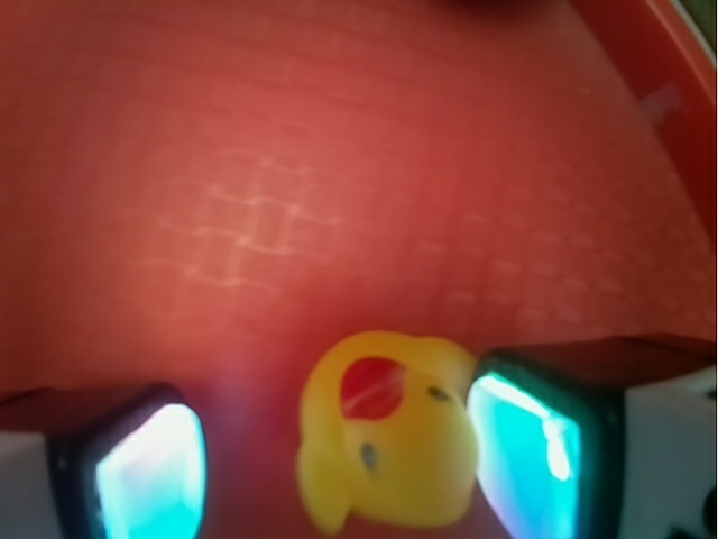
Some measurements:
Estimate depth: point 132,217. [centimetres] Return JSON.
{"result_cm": 8.4}

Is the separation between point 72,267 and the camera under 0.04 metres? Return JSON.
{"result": false}

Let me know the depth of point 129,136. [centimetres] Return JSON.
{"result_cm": 8.5}

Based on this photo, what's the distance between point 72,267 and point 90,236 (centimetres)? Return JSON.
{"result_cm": 0.8}

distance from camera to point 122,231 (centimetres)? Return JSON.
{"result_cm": 8.4}

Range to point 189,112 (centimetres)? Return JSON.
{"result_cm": 8.7}

